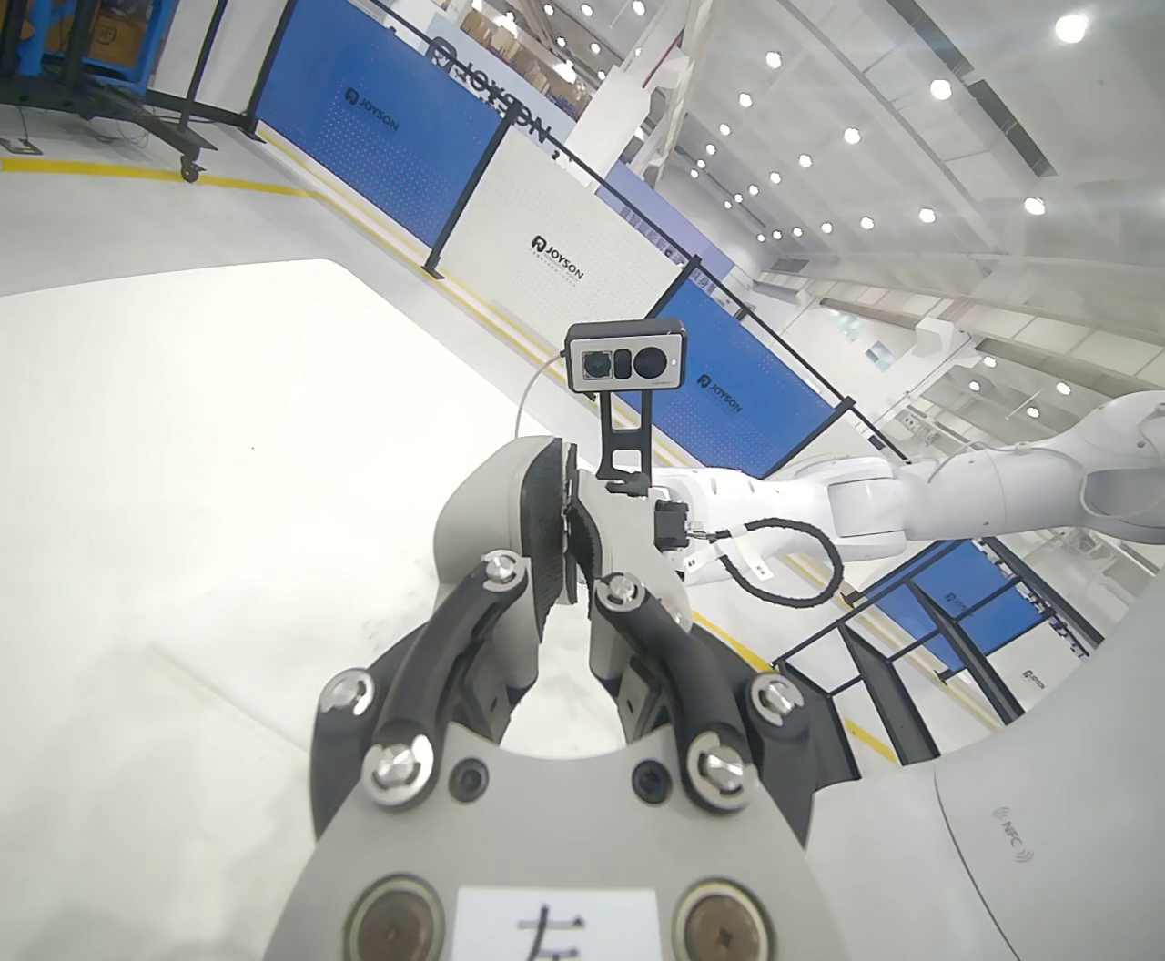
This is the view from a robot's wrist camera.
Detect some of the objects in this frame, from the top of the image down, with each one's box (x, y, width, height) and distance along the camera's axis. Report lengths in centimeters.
blue partition panel: [258, 0, 242, 246], 238.4 cm
white partition panel: [151, 0, 134, 112], 213.8 cm
white partition panel: [440, 131, 240, 215], 265.6 cm
blue partition panel: [653, 280, 179, 197], 293.9 cm
black depth camera: [565, 319, 121, 75], 24.1 cm
white partition panel: [772, 414, 111, 66], 299.1 cm
blue partition panel: [876, 541, 166, 129], 293.9 cm

